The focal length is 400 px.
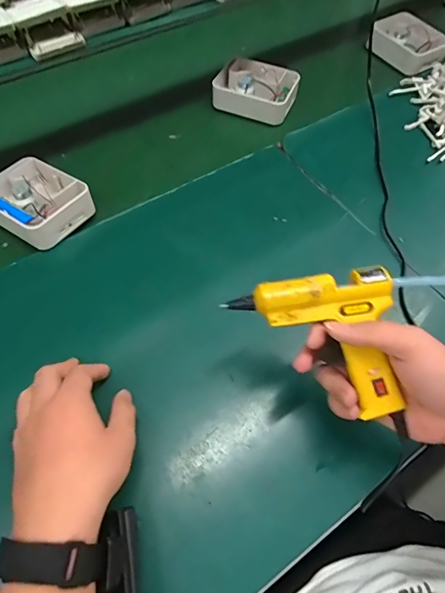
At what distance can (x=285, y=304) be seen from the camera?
342 millimetres

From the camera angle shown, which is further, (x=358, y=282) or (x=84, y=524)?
(x=358, y=282)

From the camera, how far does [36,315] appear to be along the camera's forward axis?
589 millimetres

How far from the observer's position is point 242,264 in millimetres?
607

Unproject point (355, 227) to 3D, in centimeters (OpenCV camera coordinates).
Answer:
(18.1, -9.3, 54.4)

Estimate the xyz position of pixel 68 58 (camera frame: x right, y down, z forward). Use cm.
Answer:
(-28.8, -44.6, 74.8)

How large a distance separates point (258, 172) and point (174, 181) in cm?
13.3

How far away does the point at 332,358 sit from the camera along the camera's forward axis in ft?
1.135

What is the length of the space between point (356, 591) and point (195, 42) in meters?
1.144

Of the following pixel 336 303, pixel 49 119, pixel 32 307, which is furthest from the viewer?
pixel 49 119

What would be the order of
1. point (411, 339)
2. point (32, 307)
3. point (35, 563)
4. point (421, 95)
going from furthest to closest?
1. point (421, 95)
2. point (32, 307)
3. point (411, 339)
4. point (35, 563)

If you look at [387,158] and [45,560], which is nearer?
[45,560]

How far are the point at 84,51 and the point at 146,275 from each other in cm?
46.5

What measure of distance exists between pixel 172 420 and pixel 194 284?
21.1 centimetres

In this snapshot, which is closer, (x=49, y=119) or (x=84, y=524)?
(x=84, y=524)

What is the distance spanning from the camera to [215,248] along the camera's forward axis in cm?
61.9

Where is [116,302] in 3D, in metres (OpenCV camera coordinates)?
(-0.167, 0.010, 0.630)

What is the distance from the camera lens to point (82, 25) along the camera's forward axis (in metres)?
0.770

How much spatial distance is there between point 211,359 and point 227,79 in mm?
474

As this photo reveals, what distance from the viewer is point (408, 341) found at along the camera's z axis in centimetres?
30.5

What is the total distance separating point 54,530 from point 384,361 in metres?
0.275

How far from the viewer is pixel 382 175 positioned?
590mm

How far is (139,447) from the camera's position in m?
0.577
